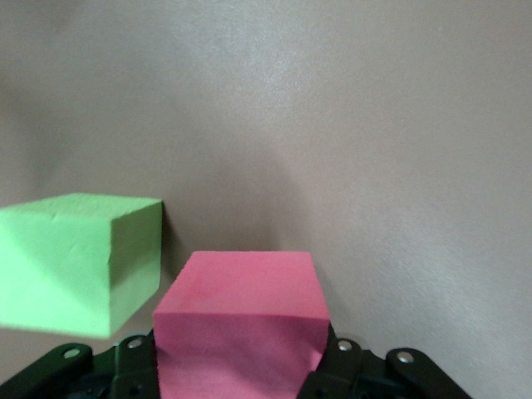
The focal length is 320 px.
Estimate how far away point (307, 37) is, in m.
0.183
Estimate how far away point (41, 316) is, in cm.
15.6
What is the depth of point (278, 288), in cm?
12.5
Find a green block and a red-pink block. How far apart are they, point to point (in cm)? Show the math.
Green block: pixel (80, 253), depth ≈ 14.9 cm
Red-pink block: pixel (241, 327), depth ≈ 10.7 cm
Offset in the image plane ≈ 8.1 cm
Depth offset = 14.9 - 10.7 = 4.2 cm
Distance = √(offset in the image plane² + depth offset²) = √(8.1² + 4.2²) = 9.1 cm
